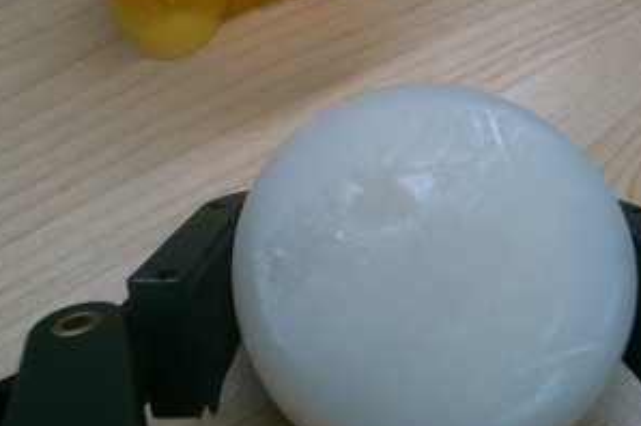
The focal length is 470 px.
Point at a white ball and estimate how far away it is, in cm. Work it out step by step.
Location: (433, 257)
Endpoints: (235, 268), (635, 268)
Size in pixels = 635 − 235 = 400 px
Real size ≈ 6.2 cm
Depth = focal length × real size / size in pixels = 470 × 6.2 / 400 = 7.3 cm
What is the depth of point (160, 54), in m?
0.132
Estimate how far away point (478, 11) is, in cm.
13.8
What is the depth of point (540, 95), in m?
0.125
